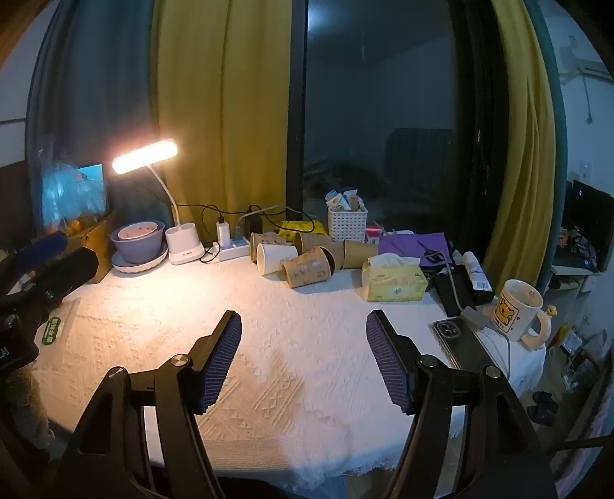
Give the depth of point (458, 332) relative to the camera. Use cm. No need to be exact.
Around 33 cm.
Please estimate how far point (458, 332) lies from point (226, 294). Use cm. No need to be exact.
Somewhere around 45 cm.
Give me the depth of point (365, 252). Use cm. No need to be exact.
Approximately 53 cm.
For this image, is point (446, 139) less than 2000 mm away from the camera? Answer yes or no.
Yes.
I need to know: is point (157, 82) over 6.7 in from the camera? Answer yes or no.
Yes.
